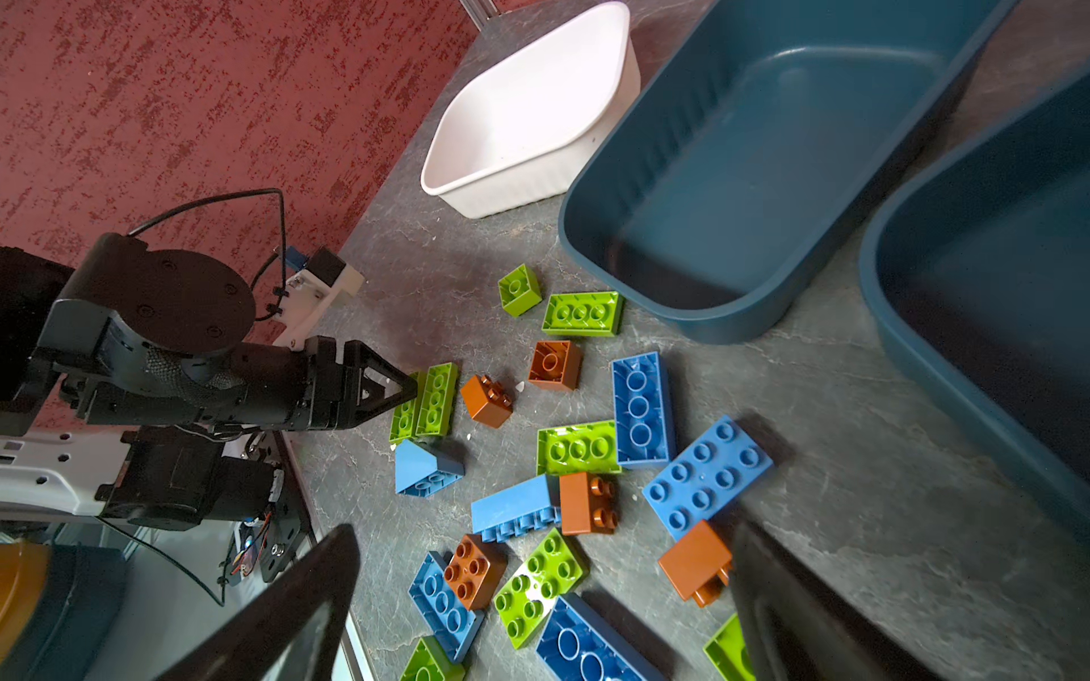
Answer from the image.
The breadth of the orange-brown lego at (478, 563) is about 3.7 centimeters.
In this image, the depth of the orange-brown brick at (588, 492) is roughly 22.4 centimeters.
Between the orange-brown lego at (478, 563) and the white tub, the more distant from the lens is the white tub.
